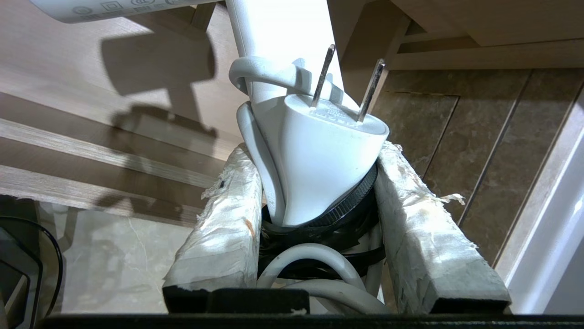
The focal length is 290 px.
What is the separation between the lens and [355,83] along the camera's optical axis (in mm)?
482

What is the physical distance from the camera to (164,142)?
0.459m

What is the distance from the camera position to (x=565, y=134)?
0.320 metres

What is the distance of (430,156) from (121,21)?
0.481m

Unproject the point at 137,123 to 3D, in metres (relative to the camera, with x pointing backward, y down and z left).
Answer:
(-0.443, -0.063, 0.238)

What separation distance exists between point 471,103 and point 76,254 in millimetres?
842

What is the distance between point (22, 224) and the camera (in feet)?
1.582

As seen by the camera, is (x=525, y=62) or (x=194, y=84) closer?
(x=525, y=62)

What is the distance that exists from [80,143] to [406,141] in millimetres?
459

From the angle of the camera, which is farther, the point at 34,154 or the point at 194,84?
the point at 194,84

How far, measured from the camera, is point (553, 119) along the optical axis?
32.6 centimetres

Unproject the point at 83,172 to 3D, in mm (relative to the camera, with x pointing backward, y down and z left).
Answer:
(-285, 7, 205)

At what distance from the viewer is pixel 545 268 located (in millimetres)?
337

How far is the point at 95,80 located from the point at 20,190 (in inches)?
8.89

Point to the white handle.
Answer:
(278, 41)

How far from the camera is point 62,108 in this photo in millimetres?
397

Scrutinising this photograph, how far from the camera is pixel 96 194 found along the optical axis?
0.268m
